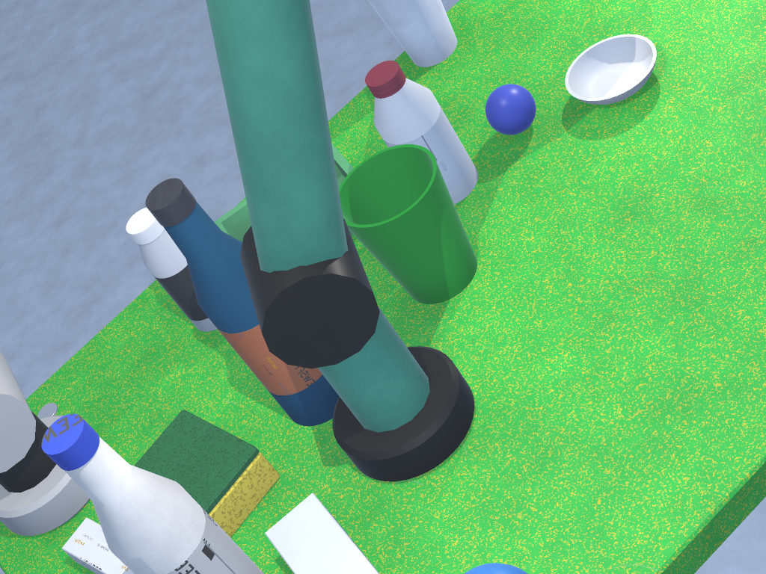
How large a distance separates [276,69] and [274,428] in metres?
0.39

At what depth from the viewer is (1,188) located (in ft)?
10.85

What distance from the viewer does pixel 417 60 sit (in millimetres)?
1395

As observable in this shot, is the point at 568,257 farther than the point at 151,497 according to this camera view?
Yes

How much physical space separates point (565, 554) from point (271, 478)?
0.842 feet

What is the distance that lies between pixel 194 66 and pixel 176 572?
2.44 meters

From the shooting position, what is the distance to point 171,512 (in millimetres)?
933

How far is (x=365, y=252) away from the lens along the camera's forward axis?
125.6cm

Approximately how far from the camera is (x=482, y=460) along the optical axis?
104.4 centimetres

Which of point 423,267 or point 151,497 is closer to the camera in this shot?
point 151,497

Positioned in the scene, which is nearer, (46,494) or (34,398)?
(46,494)

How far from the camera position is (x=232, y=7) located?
0.83m

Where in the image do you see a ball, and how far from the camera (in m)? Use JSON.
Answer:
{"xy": [510, 109], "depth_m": 1.239}

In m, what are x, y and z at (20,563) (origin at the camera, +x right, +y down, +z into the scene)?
(-0.290, 0.221, 1.194)

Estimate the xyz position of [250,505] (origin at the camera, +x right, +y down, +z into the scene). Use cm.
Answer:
(-9.9, 16.3, 110.9)

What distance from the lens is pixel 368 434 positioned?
1061 mm

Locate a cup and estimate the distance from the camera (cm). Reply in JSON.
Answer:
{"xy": [415, 235], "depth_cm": 111.1}

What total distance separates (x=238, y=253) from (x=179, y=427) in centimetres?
17.7

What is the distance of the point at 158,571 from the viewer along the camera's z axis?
0.94 meters
